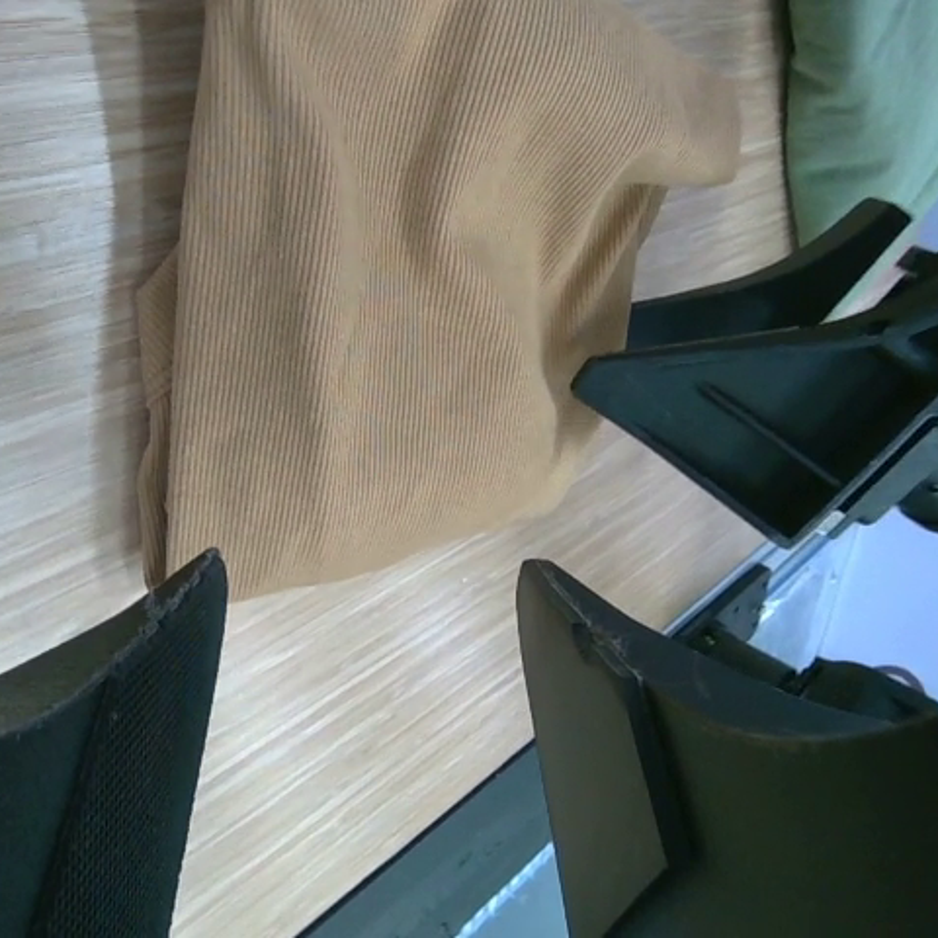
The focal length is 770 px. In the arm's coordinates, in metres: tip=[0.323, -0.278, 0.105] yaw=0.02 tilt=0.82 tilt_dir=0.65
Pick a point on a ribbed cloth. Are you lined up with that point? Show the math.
Ribbed cloth: pixel (425, 186)
Where the gripper would land, going straight down: (198, 456)
Offset right in the image: about 0.062 m
Offset up in the image: about 0.063 m
Image right, in the arm's axes = (cos(yaw), sin(yaw)) = (cos(0.02), sin(0.02)) = (1.000, 0.020)
Image up, in the arm's axes = (-sin(yaw), cos(yaw)) = (-0.020, 1.000)
Move = offset right * image right + offset up * image up = 0.062 * (1.000, 0.020) + 0.063 * (-0.020, 1.000) = (0.061, 0.064) m
Goal = tip + move = (0.323, -0.278) + (0.061, 0.064) = (0.384, -0.214) m
Distance to move = sqrt(0.061^2 + 0.064^2) = 0.088 m
Lined up (within 0.02 m)? 0.088 >= 0.02, so no
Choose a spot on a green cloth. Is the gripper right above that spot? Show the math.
Green cloth: pixel (890, 77)
Where the gripper would land, going straight down: (198, 456)
Offset right in the image: about 0.338 m
Offset up in the image: about 0.099 m
Image right, in the arm's axes = (cos(yaw), sin(yaw)) = (cos(0.02), sin(0.02)) = (1.000, 0.020)
Image up, in the arm's axes = (-sin(yaw), cos(yaw)) = (-0.020, 1.000)
Move = offset right * image right + offset up * image up = 0.338 * (1.000, 0.020) + 0.099 * (-0.020, 1.000) = (0.336, 0.106) m
Goal = tip + move = (0.323, -0.278) + (0.336, 0.106) = (0.659, -0.172) m
Distance to move = sqrt(0.336^2 + 0.106^2) = 0.352 m
Lined up (within 0.02 m)? 0.352 >= 0.02, so no
